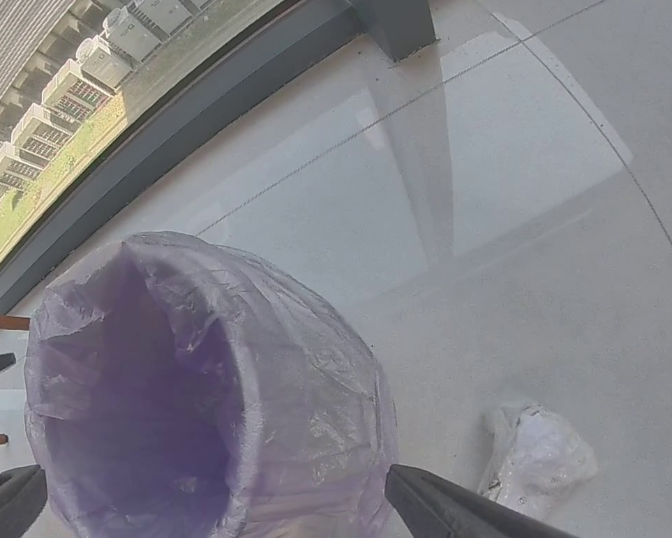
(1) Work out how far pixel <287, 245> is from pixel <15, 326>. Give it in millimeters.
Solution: Around 552mm.
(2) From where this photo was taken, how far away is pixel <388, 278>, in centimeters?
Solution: 38.8cm, roughly.
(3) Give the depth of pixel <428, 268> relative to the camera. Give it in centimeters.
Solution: Roughly 37.7cm.
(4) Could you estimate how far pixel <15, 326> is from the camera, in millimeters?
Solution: Depth: 494mm.
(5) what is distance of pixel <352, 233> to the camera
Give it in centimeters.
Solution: The depth is 41.0cm.
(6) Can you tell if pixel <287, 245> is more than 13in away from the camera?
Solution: yes
